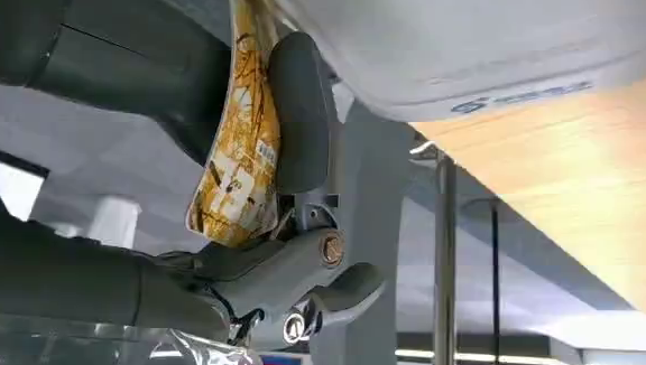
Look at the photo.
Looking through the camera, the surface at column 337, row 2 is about 121 millimetres away.
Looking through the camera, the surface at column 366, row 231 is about 1241 millimetres away.
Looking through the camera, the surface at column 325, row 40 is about 132 millimetres away.
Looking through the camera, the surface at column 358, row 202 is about 1244 millimetres away.
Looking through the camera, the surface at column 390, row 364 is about 1186 millimetres away.
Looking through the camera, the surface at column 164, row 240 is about 3274 millimetres away.
